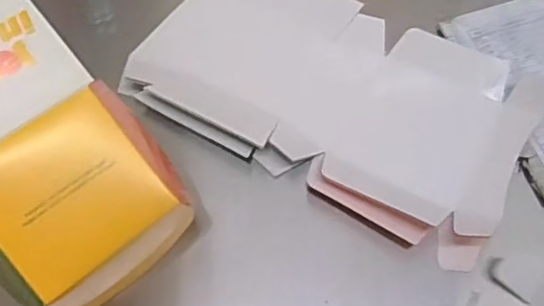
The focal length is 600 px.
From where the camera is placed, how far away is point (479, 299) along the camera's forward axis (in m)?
0.415

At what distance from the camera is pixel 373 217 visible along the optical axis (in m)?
0.439

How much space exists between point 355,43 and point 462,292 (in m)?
0.228

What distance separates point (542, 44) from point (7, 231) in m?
0.434

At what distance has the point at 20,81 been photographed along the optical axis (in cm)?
40.9

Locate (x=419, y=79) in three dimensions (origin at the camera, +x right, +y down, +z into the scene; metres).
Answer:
(0.128, -0.064, 0.500)

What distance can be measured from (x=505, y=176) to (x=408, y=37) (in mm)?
149

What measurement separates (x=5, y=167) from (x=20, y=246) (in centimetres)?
4.4

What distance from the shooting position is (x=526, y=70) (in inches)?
19.33

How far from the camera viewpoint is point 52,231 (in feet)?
1.180

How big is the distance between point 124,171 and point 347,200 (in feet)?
0.536

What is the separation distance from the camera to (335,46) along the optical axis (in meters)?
0.523

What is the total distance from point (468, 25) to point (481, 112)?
9.5 cm

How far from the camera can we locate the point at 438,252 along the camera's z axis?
17.03 inches

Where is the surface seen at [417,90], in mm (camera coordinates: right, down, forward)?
(126, -54, 499)

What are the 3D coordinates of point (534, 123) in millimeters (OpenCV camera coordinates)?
(212, -24, 458)

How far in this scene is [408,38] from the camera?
1.669 feet

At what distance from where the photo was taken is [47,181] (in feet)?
1.181
